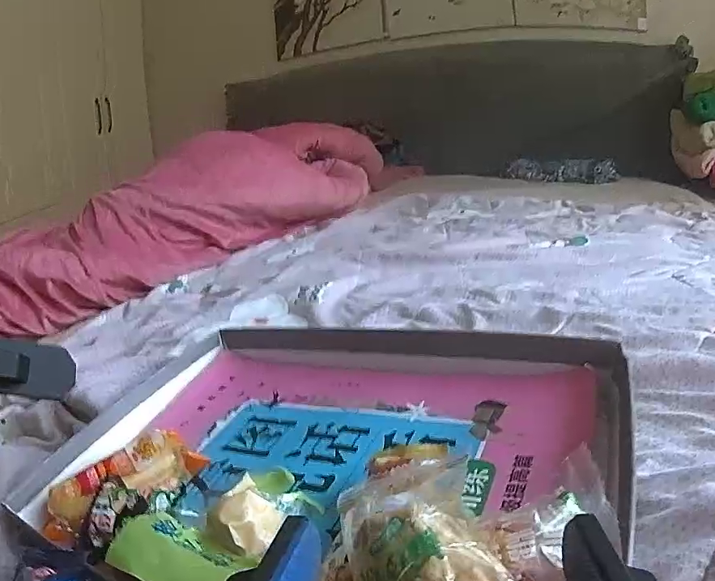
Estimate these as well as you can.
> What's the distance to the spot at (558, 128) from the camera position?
approximately 181.6 cm
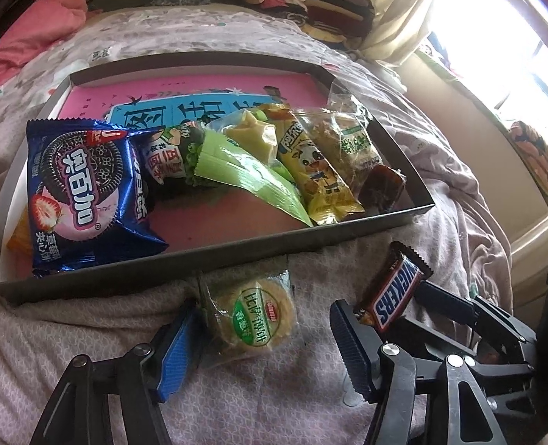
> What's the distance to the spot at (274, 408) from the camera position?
approximately 8.8 cm
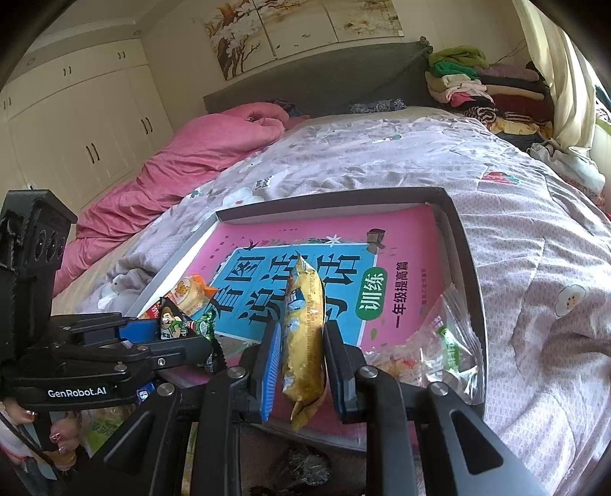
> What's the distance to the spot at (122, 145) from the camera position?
approximately 164.8 cm
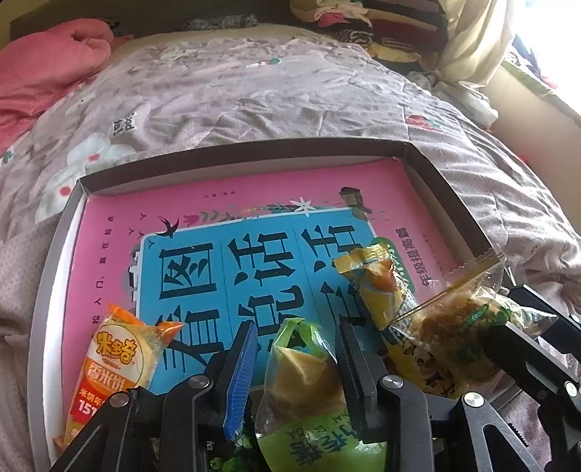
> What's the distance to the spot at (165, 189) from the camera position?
approximately 20.6 cm
